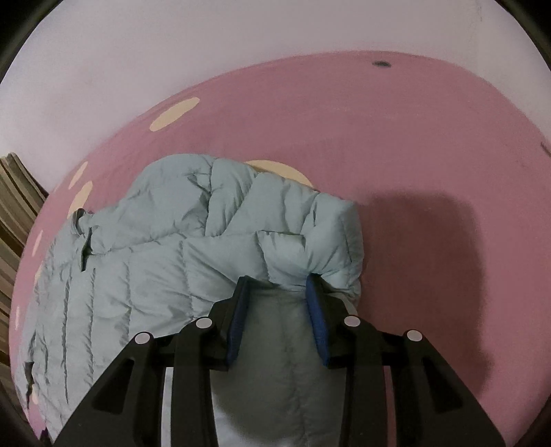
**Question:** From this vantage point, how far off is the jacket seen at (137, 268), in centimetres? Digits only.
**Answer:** 14.3

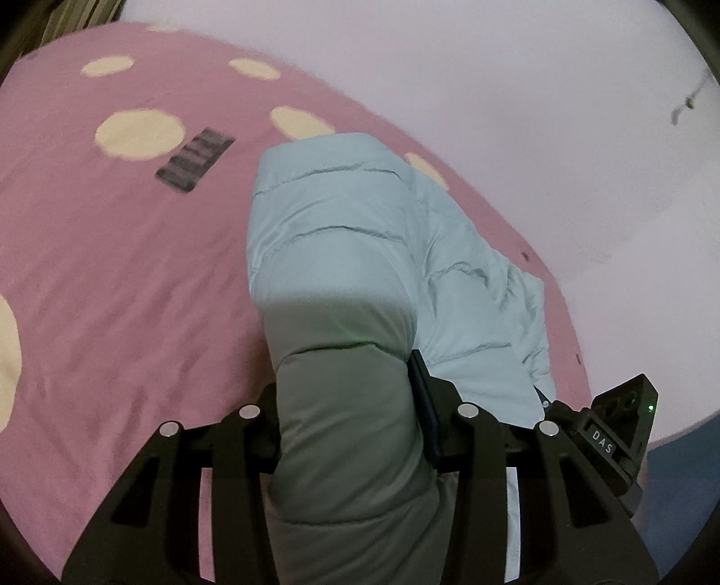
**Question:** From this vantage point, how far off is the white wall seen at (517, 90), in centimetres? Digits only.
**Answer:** 37.5

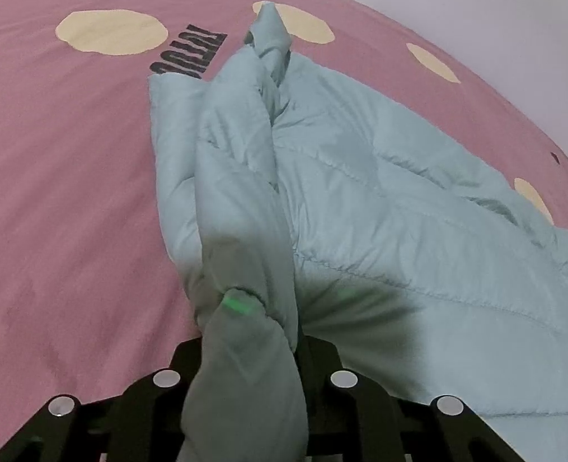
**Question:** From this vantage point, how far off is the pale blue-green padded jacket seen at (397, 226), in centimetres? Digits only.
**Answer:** 16.7

